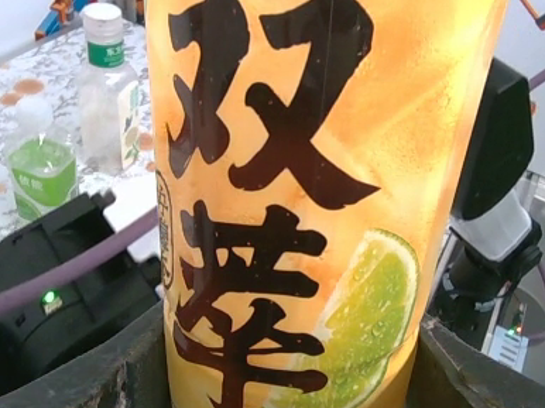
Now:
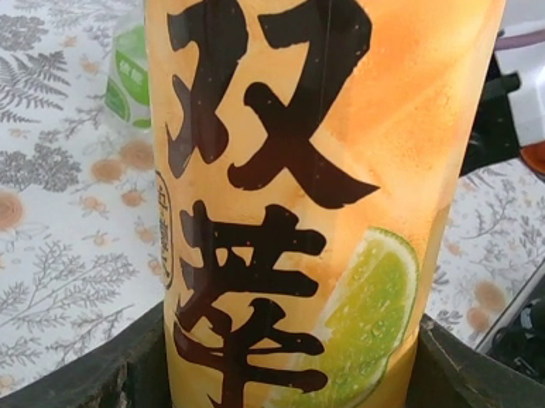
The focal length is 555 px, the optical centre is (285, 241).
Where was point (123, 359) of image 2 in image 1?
on the gripper
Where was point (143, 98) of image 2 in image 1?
[49, 200]
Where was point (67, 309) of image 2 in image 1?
hidden
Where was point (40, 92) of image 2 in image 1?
out of view
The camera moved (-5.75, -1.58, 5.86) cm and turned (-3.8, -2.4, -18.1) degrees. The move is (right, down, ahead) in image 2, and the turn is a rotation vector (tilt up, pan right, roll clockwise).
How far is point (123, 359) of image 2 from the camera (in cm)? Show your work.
Match in image 1: it moves with the camera, so can't triangulate
Depth by eye ≈ 10.1 cm
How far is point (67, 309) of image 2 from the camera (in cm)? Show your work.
Match in image 1: hidden, so can't triangulate
Depth by eye ≈ 44.8 cm
